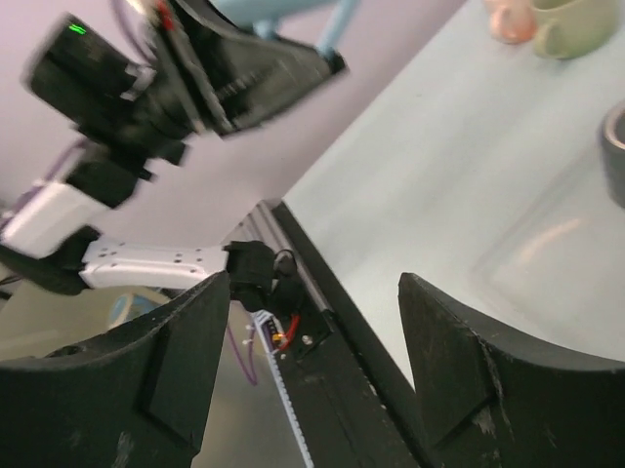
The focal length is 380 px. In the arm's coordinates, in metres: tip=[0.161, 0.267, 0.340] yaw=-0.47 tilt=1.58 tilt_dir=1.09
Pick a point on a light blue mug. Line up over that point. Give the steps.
Light blue mug: at (261, 15)
Where the gripper would land: (538, 434)
Gap right in the picture ≈ -0.012 m
Gap up in the picture ≈ 0.191 m
Picture right, in the arm's axes = (cos(yaw), sin(yaw)) = (cos(-0.47), sin(-0.47)) = (0.892, -0.453)
Picture up, in the arm's axes = (-sin(yaw), cos(yaw)) = (0.453, 0.892)
Move = gap right × picture right + gap up × picture up = -0.012 × (0.892, -0.453) + 0.191 × (0.453, 0.892) = (0.076, 0.176) m
New position = tip + move = (0.161, 0.267) + (0.076, 0.176) = (0.237, 0.443) m
Distance to move = √(0.076² + 0.176²) = 0.192 m
Lined up already (within 0.02 m)? 0.192 ≥ 0.02, so no
